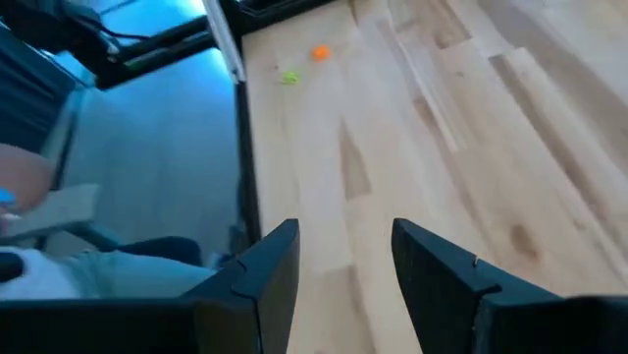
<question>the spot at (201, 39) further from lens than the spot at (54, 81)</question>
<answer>No.</answer>
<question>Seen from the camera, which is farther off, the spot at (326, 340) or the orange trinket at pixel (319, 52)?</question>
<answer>orange trinket at pixel (319, 52)</answer>
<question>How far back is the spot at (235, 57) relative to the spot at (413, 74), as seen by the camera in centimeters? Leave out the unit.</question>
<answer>8.1</answer>
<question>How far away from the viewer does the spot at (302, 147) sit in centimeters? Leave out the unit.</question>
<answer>40.6</answer>
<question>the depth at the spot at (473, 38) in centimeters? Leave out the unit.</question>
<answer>41.4</answer>
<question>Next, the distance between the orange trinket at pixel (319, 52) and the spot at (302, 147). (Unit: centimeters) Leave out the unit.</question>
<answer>16.6</answer>
